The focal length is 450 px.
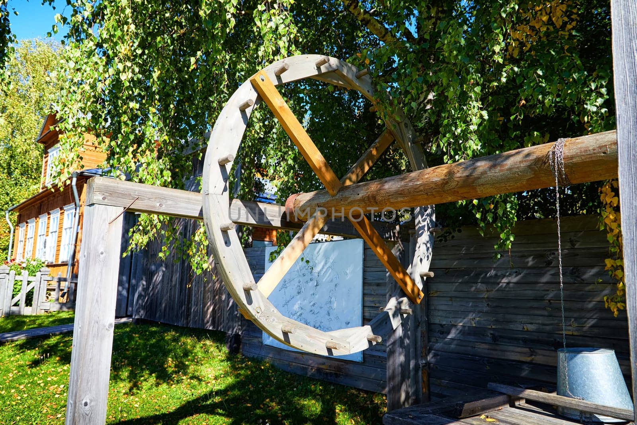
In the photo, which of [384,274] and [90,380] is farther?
[384,274]

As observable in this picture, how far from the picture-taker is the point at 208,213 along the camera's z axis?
302cm

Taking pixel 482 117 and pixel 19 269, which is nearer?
pixel 482 117

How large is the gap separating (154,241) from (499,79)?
28.9ft

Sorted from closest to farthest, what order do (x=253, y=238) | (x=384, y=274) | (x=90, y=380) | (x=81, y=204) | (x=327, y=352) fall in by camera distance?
(x=90, y=380), (x=327, y=352), (x=384, y=274), (x=253, y=238), (x=81, y=204)

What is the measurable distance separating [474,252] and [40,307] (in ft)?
34.0

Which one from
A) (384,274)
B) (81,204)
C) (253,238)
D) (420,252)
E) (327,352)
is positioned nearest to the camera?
(327,352)

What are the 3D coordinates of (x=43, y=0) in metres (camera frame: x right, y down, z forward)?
(-2.43, -1.87, 3.96)

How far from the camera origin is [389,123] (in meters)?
4.14

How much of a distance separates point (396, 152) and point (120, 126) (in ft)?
10.0

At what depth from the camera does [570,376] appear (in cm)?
316

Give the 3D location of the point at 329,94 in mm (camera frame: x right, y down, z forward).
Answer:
(127, -1364, 5211)

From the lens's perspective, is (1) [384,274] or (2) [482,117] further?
(1) [384,274]

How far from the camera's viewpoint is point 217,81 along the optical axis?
4.57 m

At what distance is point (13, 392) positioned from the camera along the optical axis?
17.8 feet

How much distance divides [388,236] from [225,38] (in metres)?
2.57

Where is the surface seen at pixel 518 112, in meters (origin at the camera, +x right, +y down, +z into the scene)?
(1.46, -0.74, 3.29)

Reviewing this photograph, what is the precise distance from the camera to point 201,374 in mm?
6418

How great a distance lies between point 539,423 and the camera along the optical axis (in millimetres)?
3031

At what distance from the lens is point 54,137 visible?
15641mm

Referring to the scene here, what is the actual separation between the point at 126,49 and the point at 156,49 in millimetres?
328

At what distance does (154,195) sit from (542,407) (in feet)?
11.0

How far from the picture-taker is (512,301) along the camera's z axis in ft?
13.8
